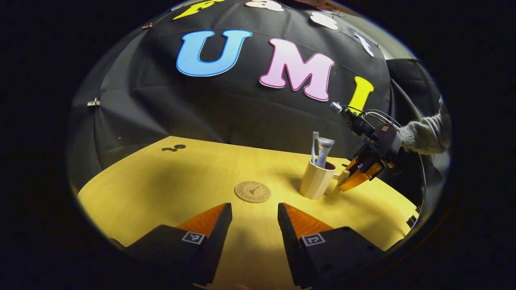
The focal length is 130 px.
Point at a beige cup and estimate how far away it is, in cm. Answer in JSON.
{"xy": [316, 180], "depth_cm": 29.1}
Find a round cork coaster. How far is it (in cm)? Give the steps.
Location: (252, 191)
Endpoints: (234, 189), (271, 194)
Size in pixels = sqrt((271 - 234)**2 + (194 - 189)**2) = 37 px
Real size ~ 9.2 cm
Depth = focal length * real size / size in pixels = 130 * 9.2 / 37 = 32.3 cm
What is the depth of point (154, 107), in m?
0.451
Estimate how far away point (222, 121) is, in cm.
56.5
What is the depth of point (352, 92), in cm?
51.2
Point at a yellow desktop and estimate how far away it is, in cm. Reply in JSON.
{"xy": [169, 181], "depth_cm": 26.3}
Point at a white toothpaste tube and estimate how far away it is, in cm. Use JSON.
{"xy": [323, 151], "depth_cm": 31.5}
